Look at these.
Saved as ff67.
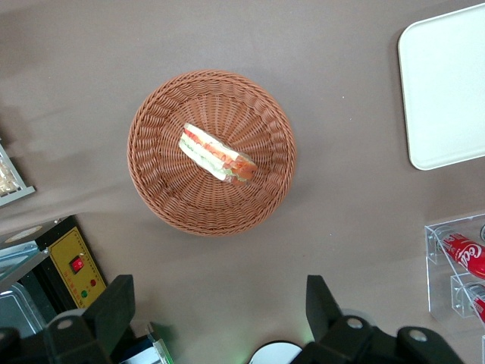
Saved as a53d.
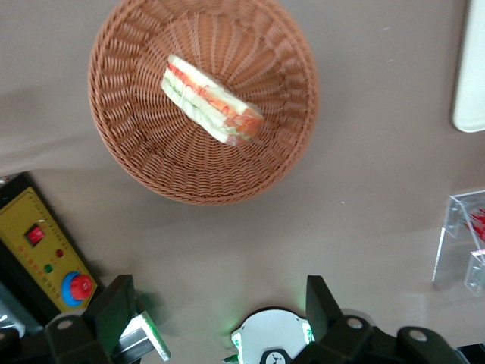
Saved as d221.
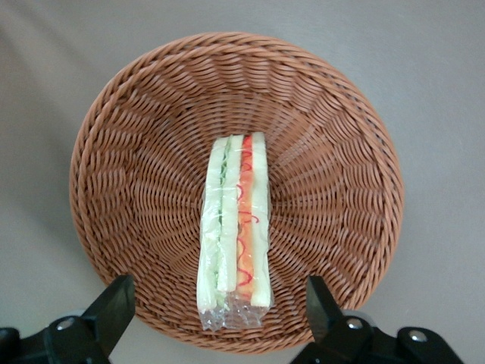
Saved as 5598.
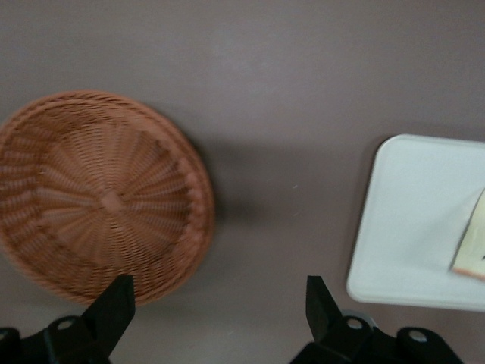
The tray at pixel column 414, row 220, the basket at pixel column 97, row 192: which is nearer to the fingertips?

the basket

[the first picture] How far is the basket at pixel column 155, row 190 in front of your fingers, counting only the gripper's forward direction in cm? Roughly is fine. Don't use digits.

thirty-nine centimetres

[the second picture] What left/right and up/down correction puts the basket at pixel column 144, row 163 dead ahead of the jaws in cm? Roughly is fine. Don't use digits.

left: thirteen centimetres, then up: four centimetres

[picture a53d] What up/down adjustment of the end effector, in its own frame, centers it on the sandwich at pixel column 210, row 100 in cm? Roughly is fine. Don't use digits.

up: twelve centimetres

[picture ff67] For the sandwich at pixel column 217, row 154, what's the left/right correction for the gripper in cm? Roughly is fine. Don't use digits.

left: three centimetres

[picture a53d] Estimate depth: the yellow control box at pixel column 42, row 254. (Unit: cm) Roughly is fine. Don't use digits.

forty-five centimetres

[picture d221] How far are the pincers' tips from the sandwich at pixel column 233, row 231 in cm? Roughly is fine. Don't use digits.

five centimetres

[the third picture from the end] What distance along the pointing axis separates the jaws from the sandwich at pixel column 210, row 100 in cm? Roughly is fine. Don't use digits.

nineteen centimetres

